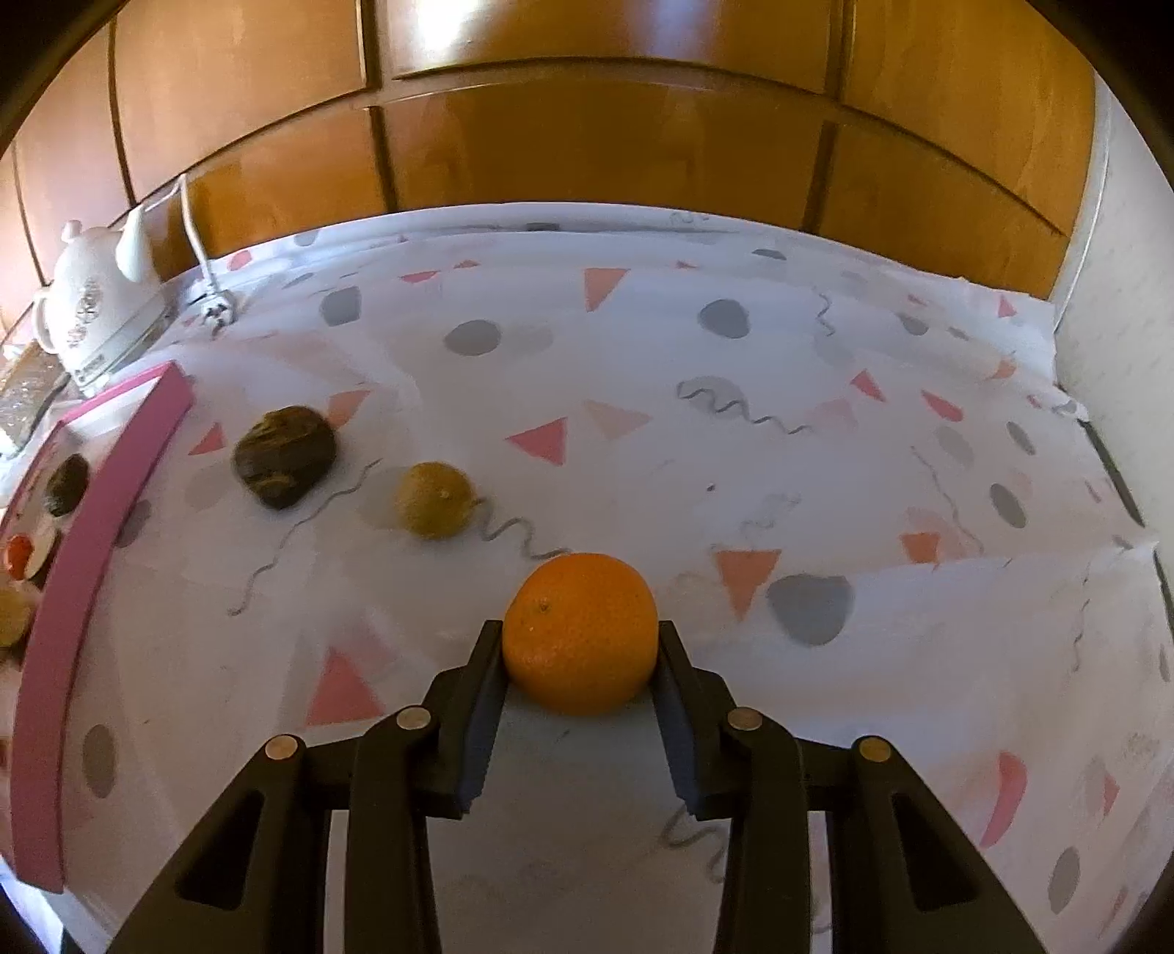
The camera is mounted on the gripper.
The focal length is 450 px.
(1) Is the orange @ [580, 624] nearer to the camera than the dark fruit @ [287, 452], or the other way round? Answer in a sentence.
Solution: Out of the dark fruit @ [287, 452] and the orange @ [580, 624], closest to the camera is the orange.
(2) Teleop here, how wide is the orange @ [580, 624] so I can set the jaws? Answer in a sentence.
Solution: Side to side, the width of the orange @ [580, 624] is about 3.6 cm.
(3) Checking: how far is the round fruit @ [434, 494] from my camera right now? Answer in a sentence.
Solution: The round fruit @ [434, 494] is at a depth of 14.0 cm.
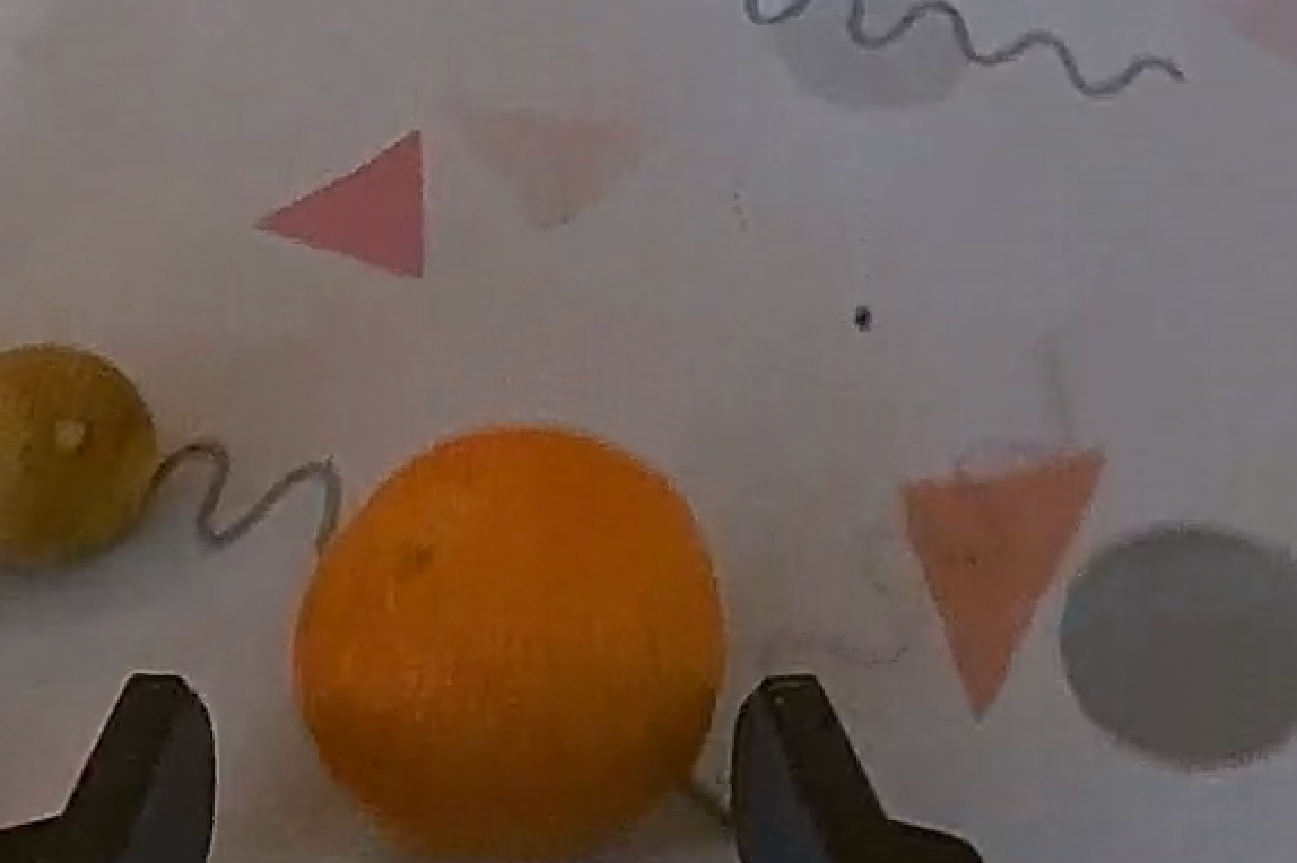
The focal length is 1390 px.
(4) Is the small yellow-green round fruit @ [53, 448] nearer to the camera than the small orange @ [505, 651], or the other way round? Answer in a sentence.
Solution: Out of the small orange @ [505, 651] and the small yellow-green round fruit @ [53, 448], closest to the camera is the small orange.
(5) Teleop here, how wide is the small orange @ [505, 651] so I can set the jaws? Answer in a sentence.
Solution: Side to side, the width of the small orange @ [505, 651] is about 3.8 cm.
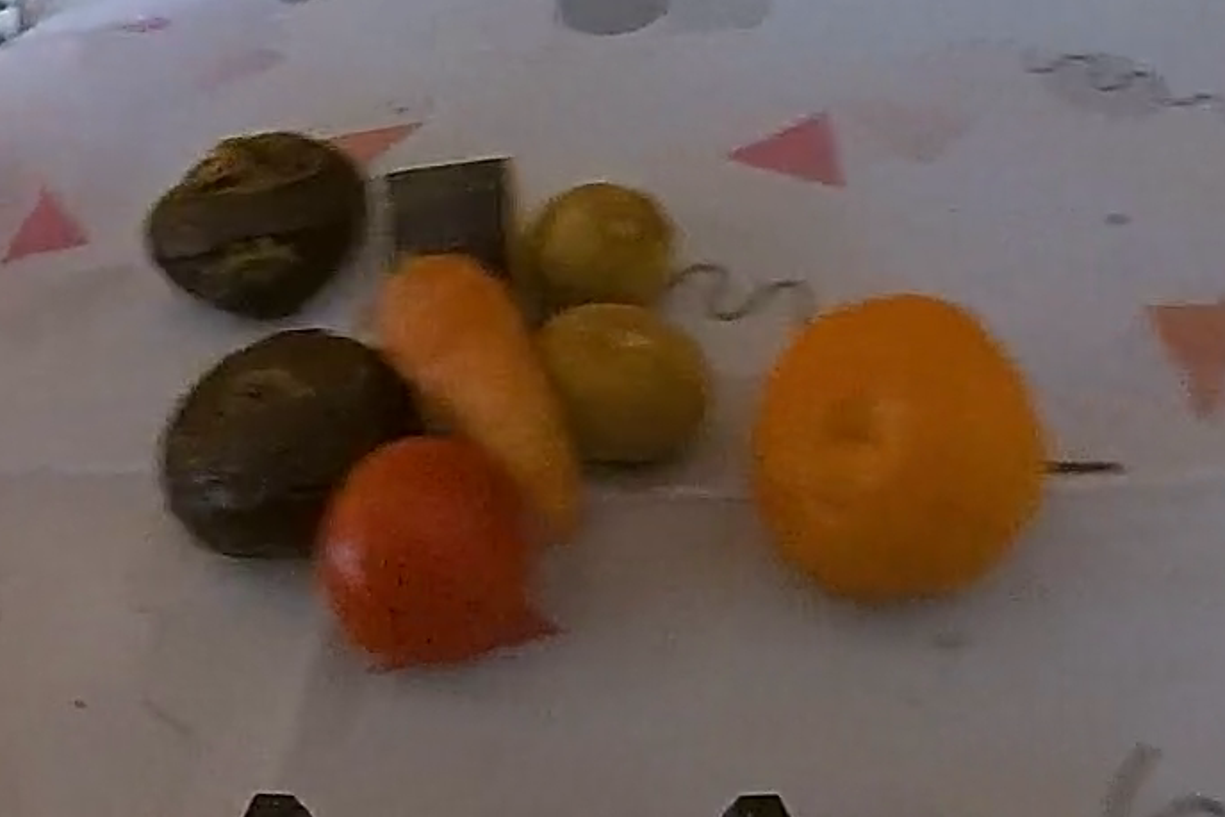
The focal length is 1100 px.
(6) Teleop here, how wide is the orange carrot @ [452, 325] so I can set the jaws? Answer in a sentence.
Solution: Side to side, the width of the orange carrot @ [452, 325] is about 1.6 cm.
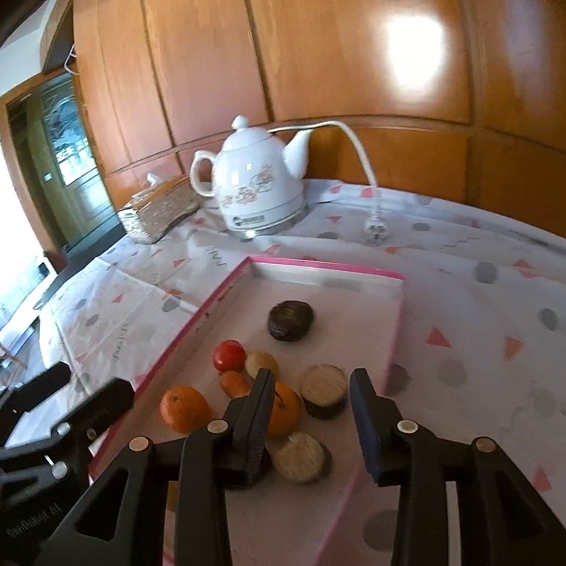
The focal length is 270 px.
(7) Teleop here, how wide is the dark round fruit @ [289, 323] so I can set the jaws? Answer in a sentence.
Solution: Side to side, the width of the dark round fruit @ [289, 323] is about 4.0 cm.
